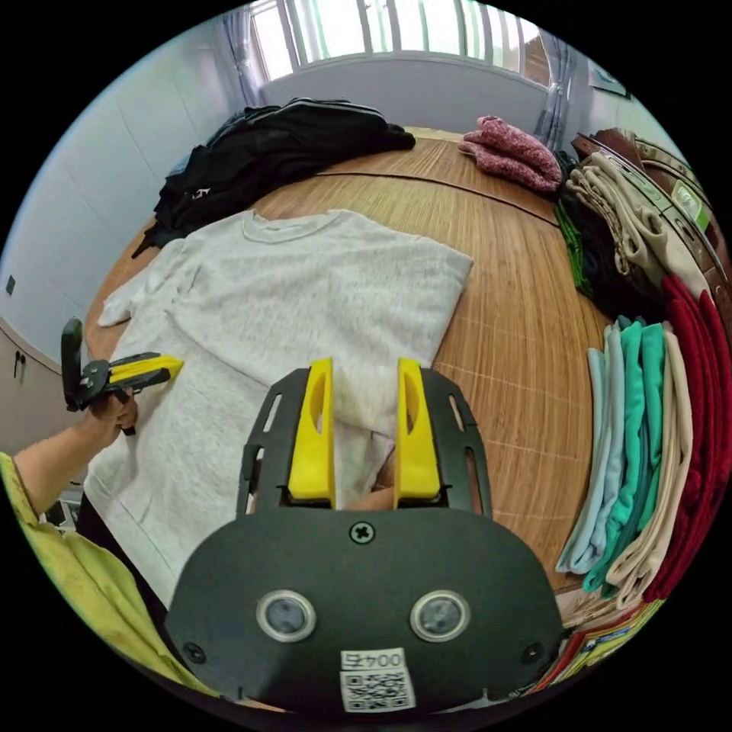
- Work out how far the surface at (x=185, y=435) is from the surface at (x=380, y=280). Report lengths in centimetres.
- roughly 34.3 centimetres
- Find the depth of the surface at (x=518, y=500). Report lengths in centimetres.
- roughly 17.2 centimetres
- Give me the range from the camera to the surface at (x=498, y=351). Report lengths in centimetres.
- roughly 23.7 centimetres
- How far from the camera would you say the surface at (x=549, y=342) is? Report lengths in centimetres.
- roughly 23.4 centimetres
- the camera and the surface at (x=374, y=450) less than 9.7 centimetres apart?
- no
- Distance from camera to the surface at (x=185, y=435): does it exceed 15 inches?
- no
